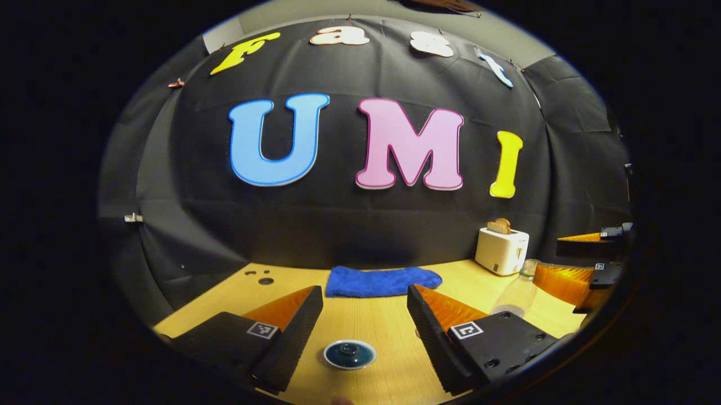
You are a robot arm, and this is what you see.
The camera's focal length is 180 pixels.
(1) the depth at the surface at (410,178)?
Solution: The depth is 52.2cm.
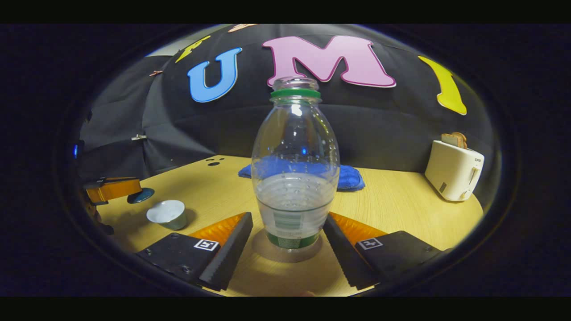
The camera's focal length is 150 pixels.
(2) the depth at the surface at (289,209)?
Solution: The depth is 10.4cm.
